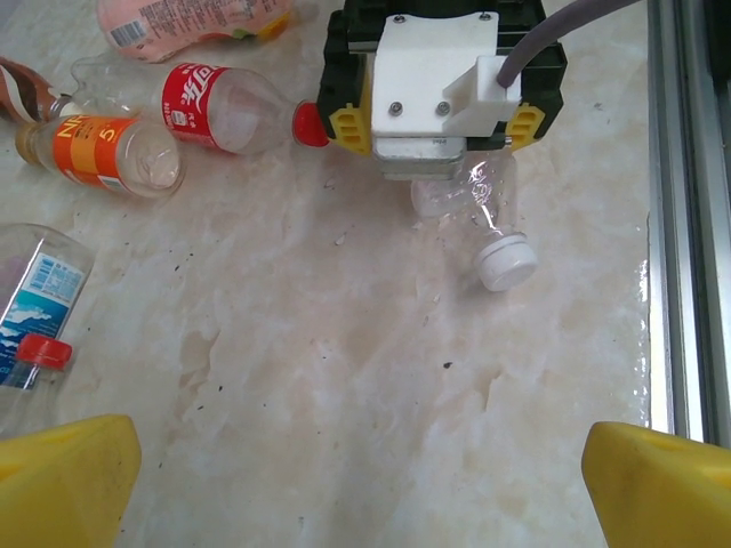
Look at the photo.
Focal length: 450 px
<question>Someone wants to drag the short red-labelled bottle to the white cap at x=506, y=260. Do they drag it right or left in the picture? Answer in JSON.</question>
<answer>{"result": "right"}</answer>
<question>In this gripper camera view, is the white cap at x=506, y=260 too wide to fit between fingers that open to 2 cm? Answer in JSON.</question>
<answer>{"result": true}</answer>
<question>Compared to the short red-labelled bottle, which way vertically is the white cap at x=506, y=260 in the image, down or up? Answer in JSON.</question>
<answer>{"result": "down"}</answer>
